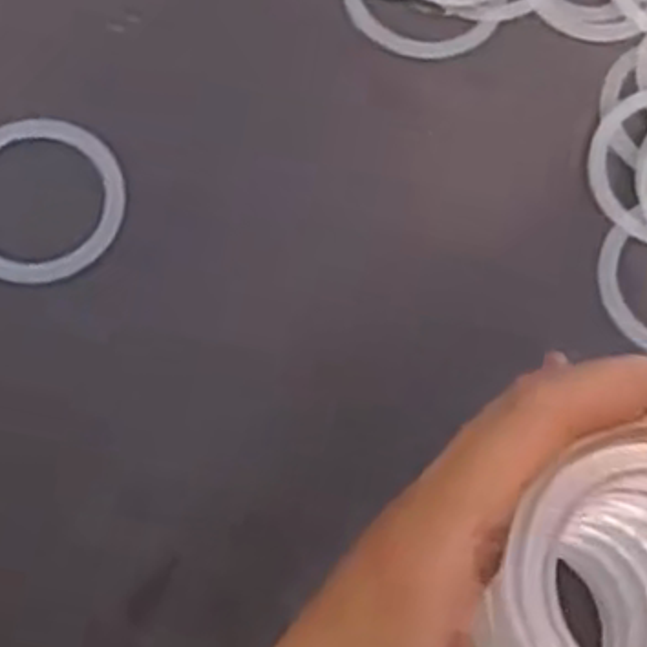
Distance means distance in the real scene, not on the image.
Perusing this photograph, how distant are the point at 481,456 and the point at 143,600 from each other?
6.64 inches

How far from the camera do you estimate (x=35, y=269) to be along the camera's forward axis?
41.0 cm

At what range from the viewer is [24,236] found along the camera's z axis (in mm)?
412

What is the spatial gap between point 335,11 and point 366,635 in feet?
0.86

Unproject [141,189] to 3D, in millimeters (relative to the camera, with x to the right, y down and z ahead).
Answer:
(-62, -46, 423)

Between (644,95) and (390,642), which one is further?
(644,95)

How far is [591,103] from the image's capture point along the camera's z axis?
1.444ft

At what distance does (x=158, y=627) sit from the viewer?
0.39 m

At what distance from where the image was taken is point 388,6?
449mm

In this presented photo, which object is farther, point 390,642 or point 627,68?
point 627,68

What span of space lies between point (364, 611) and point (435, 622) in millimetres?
16

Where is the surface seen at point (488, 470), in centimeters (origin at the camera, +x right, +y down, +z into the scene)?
(3.3, 3.0, 24.8)

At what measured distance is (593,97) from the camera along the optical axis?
0.44 meters

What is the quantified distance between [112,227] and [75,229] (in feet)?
0.04

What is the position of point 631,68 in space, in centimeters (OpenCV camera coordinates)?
(11.1, -9.2, 44.4)

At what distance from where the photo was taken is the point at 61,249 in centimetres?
41.2

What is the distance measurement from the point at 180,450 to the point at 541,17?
0.666 feet

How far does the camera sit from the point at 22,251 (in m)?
0.41

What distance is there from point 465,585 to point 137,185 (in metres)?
0.22

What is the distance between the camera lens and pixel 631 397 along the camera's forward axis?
249 millimetres

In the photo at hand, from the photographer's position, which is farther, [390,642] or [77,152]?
[77,152]
